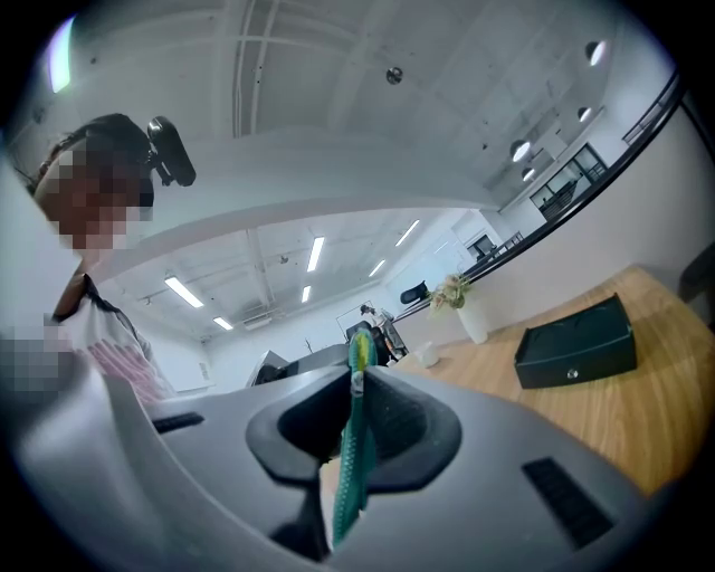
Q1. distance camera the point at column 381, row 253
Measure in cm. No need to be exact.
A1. Looks like 533 centimetres.

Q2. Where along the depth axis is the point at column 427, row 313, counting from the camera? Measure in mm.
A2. Roughly 885 millimetres.

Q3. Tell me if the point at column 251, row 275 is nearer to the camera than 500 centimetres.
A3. Yes

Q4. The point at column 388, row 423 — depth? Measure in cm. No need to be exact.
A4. Roughly 7 centimetres from the viewpoint.

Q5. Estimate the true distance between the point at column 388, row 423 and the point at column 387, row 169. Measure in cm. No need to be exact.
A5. Around 256 centimetres, point to point.

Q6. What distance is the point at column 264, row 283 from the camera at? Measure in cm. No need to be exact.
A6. The depth is 393 centimetres.

